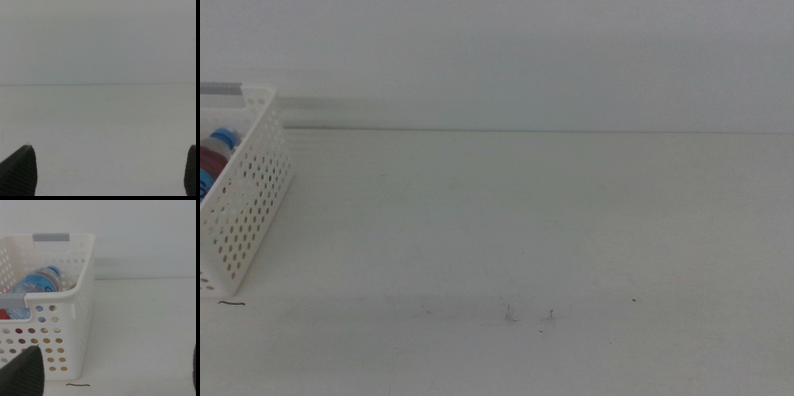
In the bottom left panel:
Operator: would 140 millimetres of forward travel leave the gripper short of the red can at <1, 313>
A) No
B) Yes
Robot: B
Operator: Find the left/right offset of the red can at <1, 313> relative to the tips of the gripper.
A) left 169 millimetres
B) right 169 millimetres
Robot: A
